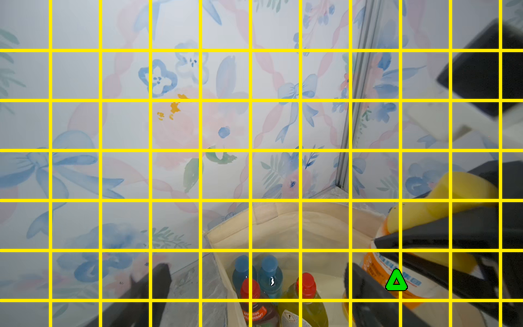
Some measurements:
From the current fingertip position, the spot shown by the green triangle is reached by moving 12.3 cm right, 6.8 cm down and 3.9 cm forward.
